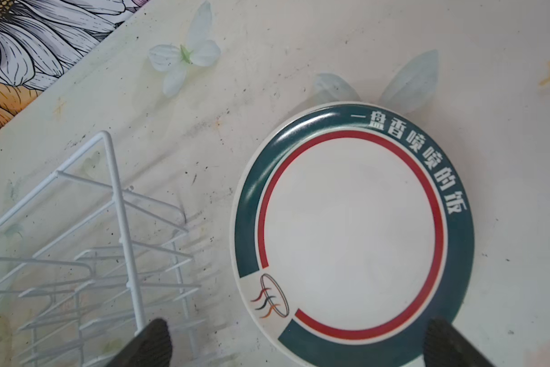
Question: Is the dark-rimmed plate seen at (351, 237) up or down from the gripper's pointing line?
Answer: You'd move down.

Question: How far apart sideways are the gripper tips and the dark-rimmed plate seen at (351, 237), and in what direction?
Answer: 0.042 metres right, more or less.

